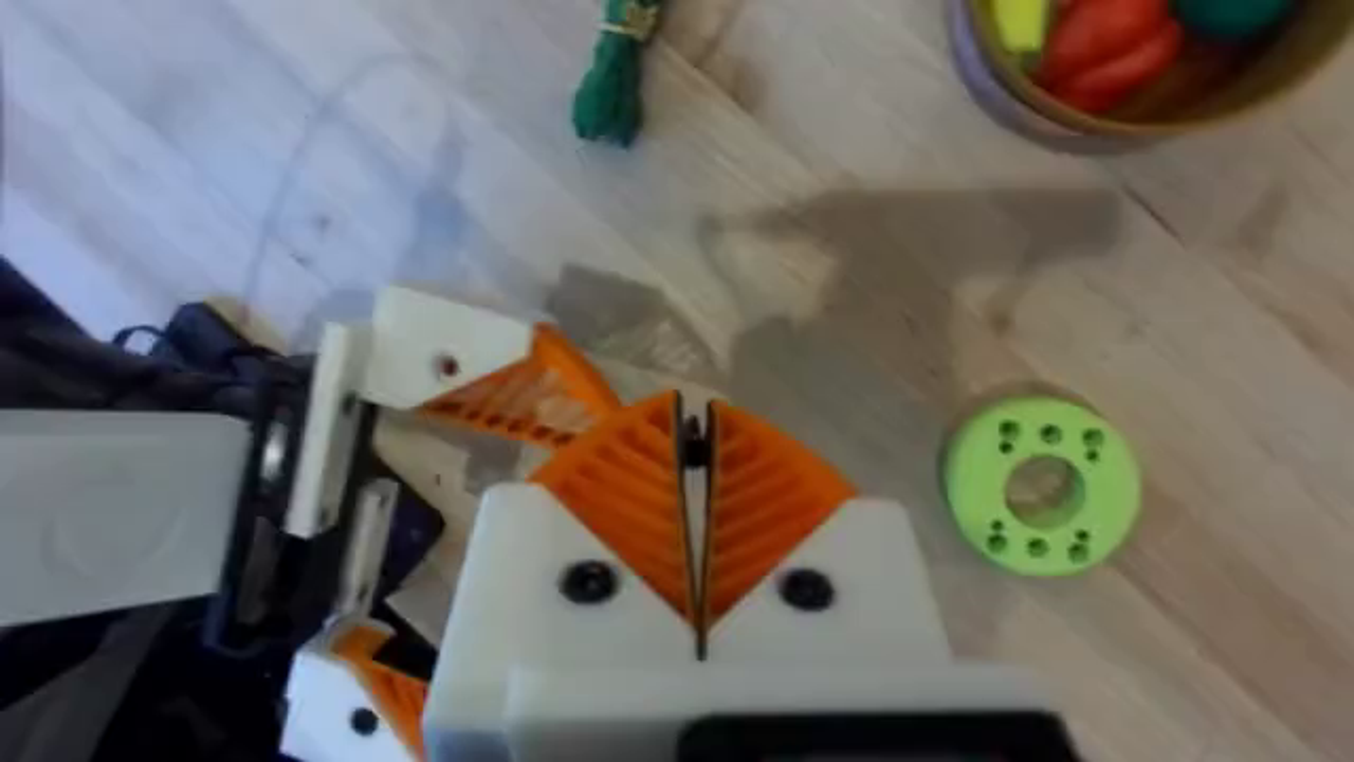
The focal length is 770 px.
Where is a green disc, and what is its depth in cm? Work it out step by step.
Position in the image: (1050, 542)
Edges: (1041, 398), (1041, 574)
Span in the image = 574 - 398 = 176 px
Real span ~ 8.8 cm
Depth = focal length * real span / span in the image = 770 * 8.8 / 176 = 38.5 cm
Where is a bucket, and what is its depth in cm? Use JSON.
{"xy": [1223, 81], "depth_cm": 31.1}
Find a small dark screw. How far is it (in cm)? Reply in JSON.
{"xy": [807, 585], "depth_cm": 13.1}
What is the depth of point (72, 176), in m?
0.46
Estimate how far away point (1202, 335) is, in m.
0.37
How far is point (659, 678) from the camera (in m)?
0.11
